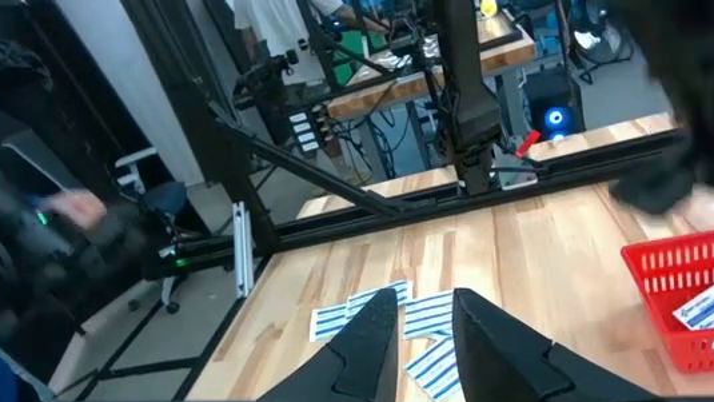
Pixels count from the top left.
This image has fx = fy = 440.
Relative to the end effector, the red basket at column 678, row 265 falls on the right.
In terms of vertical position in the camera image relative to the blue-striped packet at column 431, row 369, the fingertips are further up.
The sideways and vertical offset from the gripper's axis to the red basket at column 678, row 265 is 9.8 in to the right and 4.1 in down.
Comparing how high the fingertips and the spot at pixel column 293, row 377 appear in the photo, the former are higher.
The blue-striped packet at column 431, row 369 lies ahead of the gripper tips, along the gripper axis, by 10.1 in.
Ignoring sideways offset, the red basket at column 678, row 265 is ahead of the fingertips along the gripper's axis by 10.3 in.
